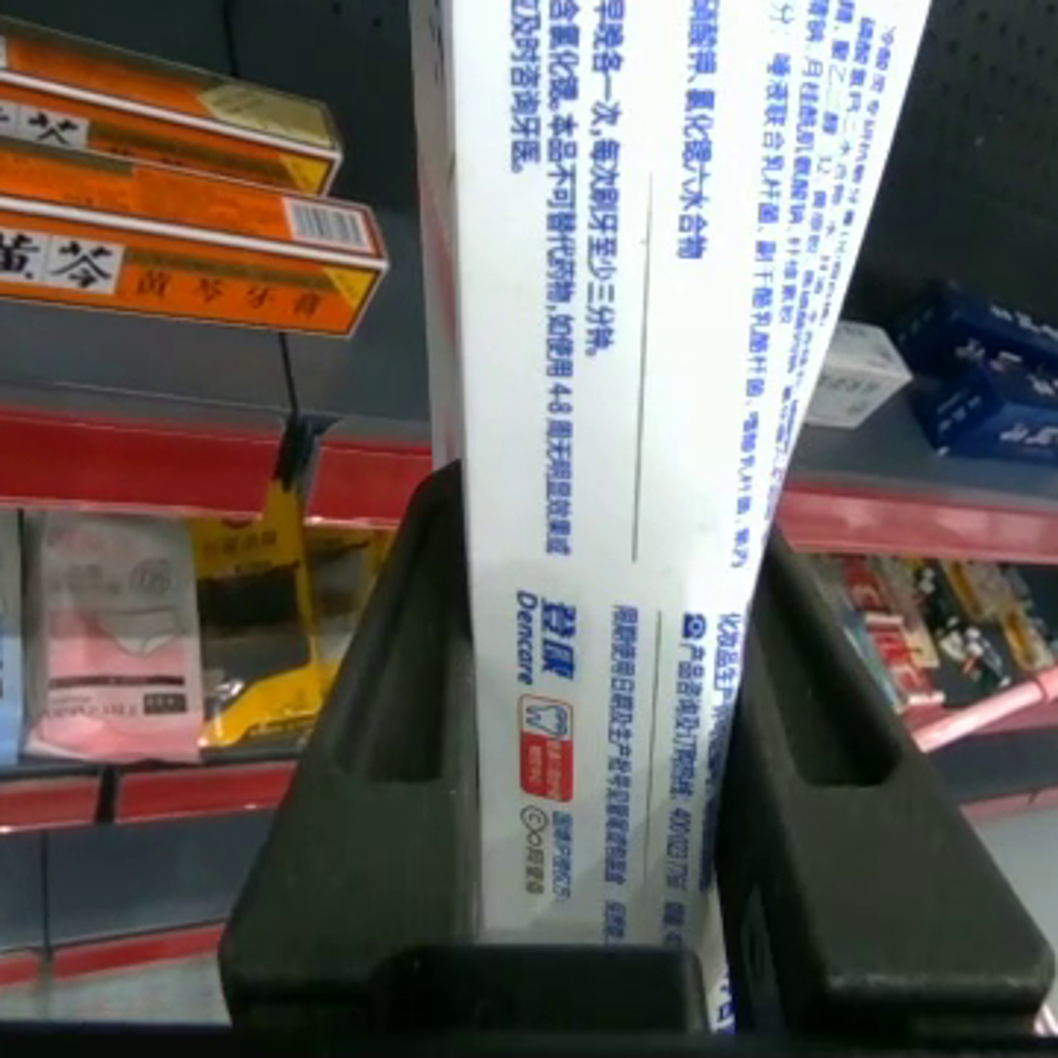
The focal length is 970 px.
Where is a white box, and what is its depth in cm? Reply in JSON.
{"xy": [865, 371], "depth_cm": 54.3}
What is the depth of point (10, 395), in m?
0.33
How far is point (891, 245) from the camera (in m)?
0.77
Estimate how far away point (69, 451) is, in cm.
34.6
